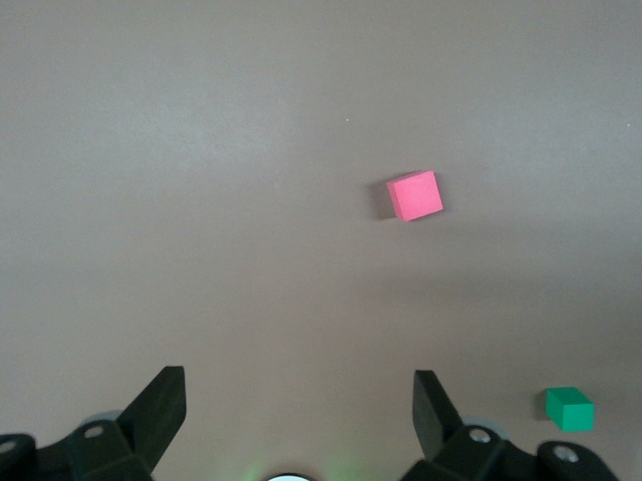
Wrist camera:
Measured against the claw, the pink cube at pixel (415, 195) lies right.
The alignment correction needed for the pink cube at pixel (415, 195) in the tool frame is 14.3 cm right and 9.8 cm up.
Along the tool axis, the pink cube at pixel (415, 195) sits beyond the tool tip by 41.1 cm.
